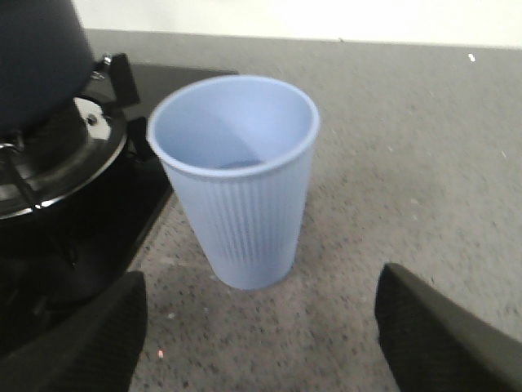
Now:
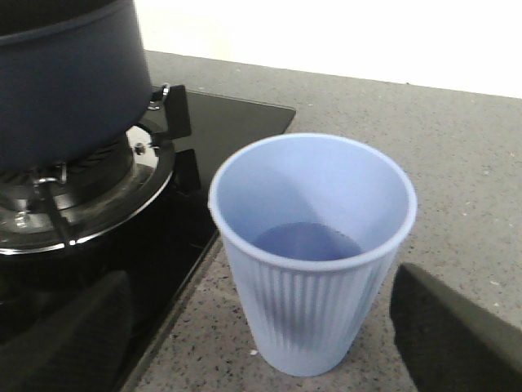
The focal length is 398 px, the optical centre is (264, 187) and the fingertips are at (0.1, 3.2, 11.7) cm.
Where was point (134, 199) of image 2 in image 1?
[93, 163]
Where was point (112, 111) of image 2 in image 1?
[58, 79]
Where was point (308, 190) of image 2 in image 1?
[239, 128]
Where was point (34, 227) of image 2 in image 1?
[0, 196]
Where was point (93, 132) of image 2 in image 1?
[43, 100]
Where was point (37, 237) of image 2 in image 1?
[4, 204]
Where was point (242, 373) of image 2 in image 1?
[203, 293]
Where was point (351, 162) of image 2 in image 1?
[272, 98]
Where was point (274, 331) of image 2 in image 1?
[221, 246]
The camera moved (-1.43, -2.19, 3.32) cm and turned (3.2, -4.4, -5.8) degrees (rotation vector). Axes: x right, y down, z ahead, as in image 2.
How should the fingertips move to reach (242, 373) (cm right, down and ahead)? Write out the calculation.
In image 1: (203, 293)
Lens distortion: small
Without the rotation = (203, 293) rotated by (-3.2, 4.4, 5.8) degrees = (222, 311)
Shift in y = 311 − 373 = -62 px
Pixels from centre = 311 − 187 = 124 px
Depth = (focal length × move down − pixels from centre × move ahead) / shift = (398 × (-2.19) − 124 × 3.32) / (-62) = (-871.62 − 411.68) / (-62) = -1283.3 / (-62) = 20.7 cm
Right of the camera = (x − centre x) × depth / focal length = (242 − 264) × 20.7 / 398 = -1.1 cm
Down from the camera = (y − centre y) × depth / focal length = (373 − 187) × 20.7 / 398 = 9.7 cm
From the fingertips = (right, down, depth) − fingertips = (-1.1, 9.7, 20.7) − (0.1, 3.2, 11.7) = (-1.2, 6.5, 9.0) cm
Between the fingers? no
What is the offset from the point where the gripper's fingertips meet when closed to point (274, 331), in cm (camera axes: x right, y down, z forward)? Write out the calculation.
In image 1: (221, 246)
Lens distortion: small
Without the rotation = (221, 246) rotated by (-3.2, 4.4, 5.8) degrees = (245, 265)
Shift in y = 265 − 331 = -66 px
Pixels from centre = 265 − 187 = 78 px
Depth = (focal length × move down − pixels from centre × move ahead) / shift = (398 × (-2.19) − 78 × 3.32) / (-66) = (-871.62 − 258.96) / (-66) = -1130.58 / (-66) = 17.1 cm
Right of the camera = (x − centre x) × depth / focal length = (274 − 264) × 17.1 / 398 = 0.4 cm
Down from the camera = (y − centre y) × depth / focal length = (331 − 187) × 17.1 / 398 = 6.2 cm
From the fingertips = (right, down, depth) − fingertips = (0.4, 6.2, 17.1) − (0.1, 3.2, 11.7) = (0.3, 3.0, 5.4) cm
Between the fingers? no
